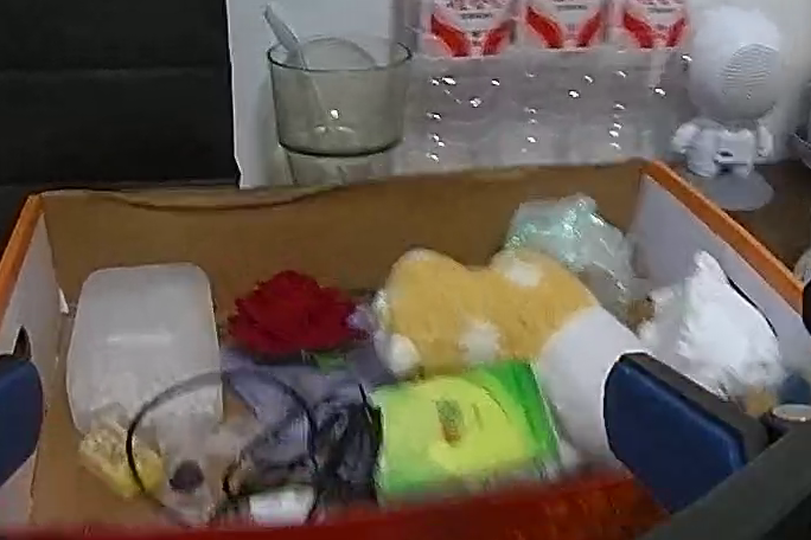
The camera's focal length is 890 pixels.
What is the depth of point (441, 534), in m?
0.23
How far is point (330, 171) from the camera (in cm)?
51.7
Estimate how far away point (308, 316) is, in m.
0.39
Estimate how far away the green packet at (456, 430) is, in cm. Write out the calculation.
Real span ~ 6.2 cm
Endpoints: (380, 444), (551, 413)
Span in the image = sqrt((551 - 380)**2 + (444 - 413)**2) = 174 px
Distance = focal length * real span / span in the image = 890 * 6.2 / 174 = 31.7 cm
